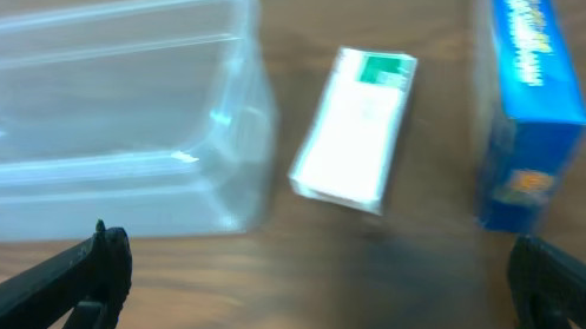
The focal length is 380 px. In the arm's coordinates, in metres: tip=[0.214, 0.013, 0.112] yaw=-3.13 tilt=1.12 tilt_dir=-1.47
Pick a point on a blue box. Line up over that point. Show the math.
Blue box: at (532, 123)
Spot straight below the gripper: below the picture
Gap right in the picture ≈ 0.074 m
Gap up in the picture ≈ 0.055 m
Picture right, in the arm's axes = (cos(yaw), sin(yaw)) = (cos(-3.13), sin(-3.13)) = (-1.000, -0.012)
Picture up, in the arm's axes = (-sin(yaw), cos(yaw)) = (0.012, -1.000)
Move = gap right × picture right + gap up × picture up = 0.074 × (-1.000, -0.012) + 0.055 × (0.012, -1.000) = (-0.073, -0.056) m
New position = tip + move = (0.214, 0.013) + (-0.073, -0.056) = (0.141, -0.043) m
Length of the move = √((-0.073)² + (-0.056)²) = 0.092 m
Lined up before moving (within 0.02 m)? 0.092 ≥ 0.02, so no
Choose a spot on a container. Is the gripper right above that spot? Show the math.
Container: at (111, 113)
Spot straight below the gripper: below the picture
Gap right in the picture ≈ -0.205 m
Gap up in the picture ≈ 0.179 m
Picture right, in the arm's axes = (cos(yaw), sin(yaw)) = (cos(-3.13), sin(-3.13)) = (-1.000, -0.012)
Picture up, in the arm's axes = (-sin(yaw), cos(yaw)) = (0.012, -1.000)
Move = gap right × picture right + gap up × picture up = -0.205 × (-1.000, -0.012) + 0.179 × (0.012, -1.000) = (0.207, -0.177) m
New position = tip + move = (0.214, 0.013) + (0.207, -0.177) = (0.421, -0.164) m
Length of the move = √(0.207² + (-0.177)²) = 0.272 m
Lined up (within 0.02 m)? 0.272 ≥ 0.02, so no
